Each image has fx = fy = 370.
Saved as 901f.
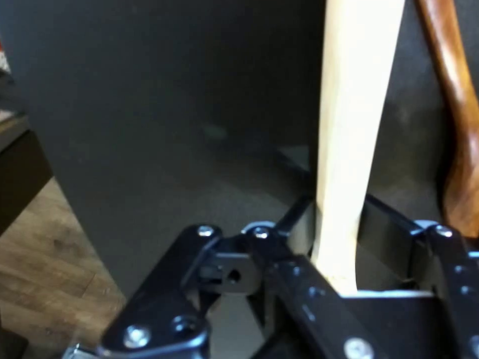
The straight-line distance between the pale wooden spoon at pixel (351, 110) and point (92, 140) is 108 mm.
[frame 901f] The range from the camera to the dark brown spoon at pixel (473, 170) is 146 mm.
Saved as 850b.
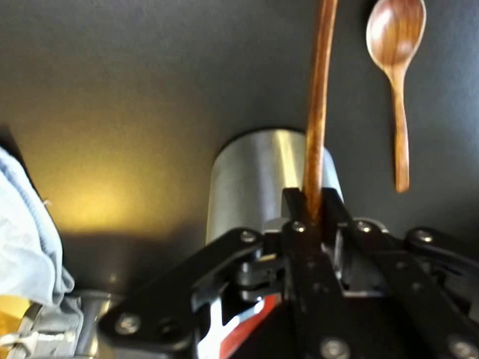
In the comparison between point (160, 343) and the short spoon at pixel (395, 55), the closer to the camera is point (160, 343).
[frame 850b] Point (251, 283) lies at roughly 122 mm from the camera.
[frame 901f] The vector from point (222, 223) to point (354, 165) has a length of 77 mm.
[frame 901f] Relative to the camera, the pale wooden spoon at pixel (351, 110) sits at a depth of 121 mm.
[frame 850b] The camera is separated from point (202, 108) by 333 mm.
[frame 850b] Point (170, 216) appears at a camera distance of 452 mm.
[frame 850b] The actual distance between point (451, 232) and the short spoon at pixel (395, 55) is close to 301 mm.
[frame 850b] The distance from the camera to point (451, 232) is 474 mm.
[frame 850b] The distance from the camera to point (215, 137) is 357 mm.
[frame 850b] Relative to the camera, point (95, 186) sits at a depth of 414 mm.
